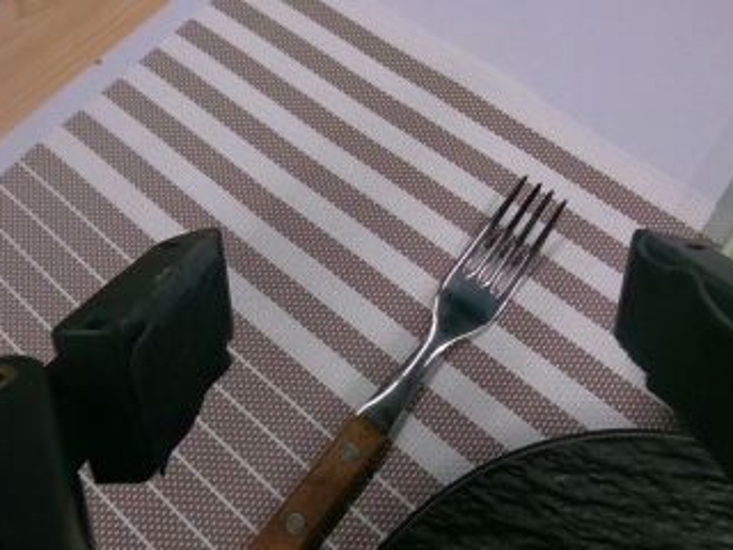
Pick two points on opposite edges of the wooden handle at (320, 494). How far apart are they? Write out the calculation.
Physical span ≈ 1.6 cm
Endpoints: (303, 480), (340, 510)
Span in the image = sqrt((340 - 303)^2 + (510 - 480)^2) = 48 px
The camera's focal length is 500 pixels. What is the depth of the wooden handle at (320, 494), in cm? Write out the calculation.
Distance = focal length * physical span / span in the image = 500 * 1.6 / 48 = 16.7 cm
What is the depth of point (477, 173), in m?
0.207
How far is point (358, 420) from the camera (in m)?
0.166
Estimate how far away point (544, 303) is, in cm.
18.7
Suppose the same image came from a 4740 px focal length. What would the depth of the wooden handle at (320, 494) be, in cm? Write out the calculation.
Distance = focal length * physical span / span in the image = 4740 * 1.6 / 48 = 158.0 cm
